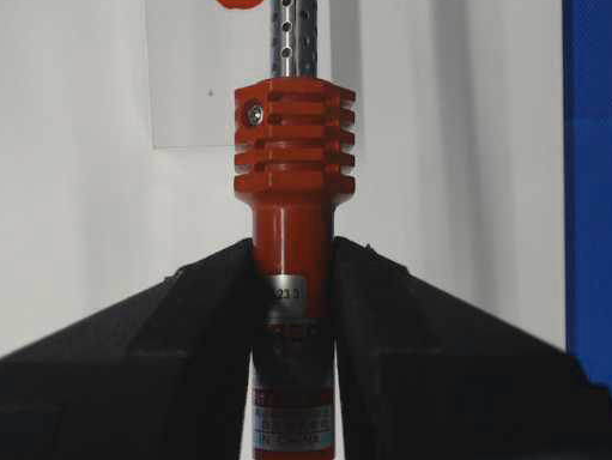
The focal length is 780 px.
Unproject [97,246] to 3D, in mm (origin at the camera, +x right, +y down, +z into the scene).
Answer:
(-66, 5, 245)

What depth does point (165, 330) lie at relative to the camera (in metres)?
0.09

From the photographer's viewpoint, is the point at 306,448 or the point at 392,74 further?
the point at 392,74

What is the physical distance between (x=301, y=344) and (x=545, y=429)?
78 millimetres

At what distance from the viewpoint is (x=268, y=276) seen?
0.15 m

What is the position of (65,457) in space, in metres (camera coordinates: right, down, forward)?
(-0.021, 0.019, 0.066)

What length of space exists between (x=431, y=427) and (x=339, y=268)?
0.221 ft

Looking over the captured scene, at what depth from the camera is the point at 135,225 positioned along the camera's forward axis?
9.71 inches

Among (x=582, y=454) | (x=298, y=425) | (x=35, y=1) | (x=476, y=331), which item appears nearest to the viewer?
(x=582, y=454)

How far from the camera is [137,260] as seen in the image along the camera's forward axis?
248 millimetres

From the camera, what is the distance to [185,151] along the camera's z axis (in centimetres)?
24.7

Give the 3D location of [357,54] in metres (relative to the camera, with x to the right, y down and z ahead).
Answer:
(0.017, -0.057, 0.254)

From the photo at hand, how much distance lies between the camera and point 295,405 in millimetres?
145

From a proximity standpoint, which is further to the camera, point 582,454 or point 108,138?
point 108,138

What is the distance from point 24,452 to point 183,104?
181 millimetres

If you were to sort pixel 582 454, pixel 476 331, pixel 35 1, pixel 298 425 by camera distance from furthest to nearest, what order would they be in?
pixel 35 1, pixel 298 425, pixel 476 331, pixel 582 454

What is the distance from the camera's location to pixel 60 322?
0.806 ft

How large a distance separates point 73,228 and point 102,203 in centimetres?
1.2

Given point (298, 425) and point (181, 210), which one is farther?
point (181, 210)

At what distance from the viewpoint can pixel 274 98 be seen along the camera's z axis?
148 millimetres

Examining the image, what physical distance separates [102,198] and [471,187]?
122 millimetres

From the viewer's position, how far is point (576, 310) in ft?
0.96

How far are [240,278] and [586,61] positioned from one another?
20.1cm
